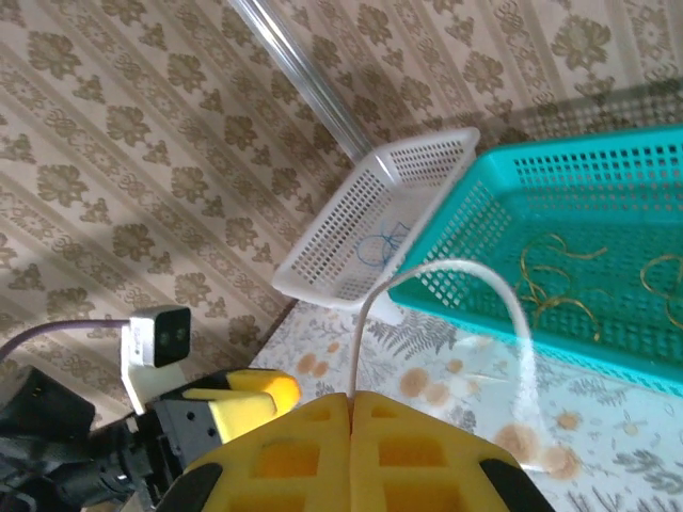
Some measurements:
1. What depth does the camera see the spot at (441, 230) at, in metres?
0.533 metres
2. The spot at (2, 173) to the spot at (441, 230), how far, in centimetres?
63.6 centimetres
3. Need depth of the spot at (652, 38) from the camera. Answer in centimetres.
45.2 centimetres
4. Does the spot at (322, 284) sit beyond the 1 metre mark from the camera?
No
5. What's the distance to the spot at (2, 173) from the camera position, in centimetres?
60.5 centimetres
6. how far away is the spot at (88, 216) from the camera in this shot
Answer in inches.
26.4 inches
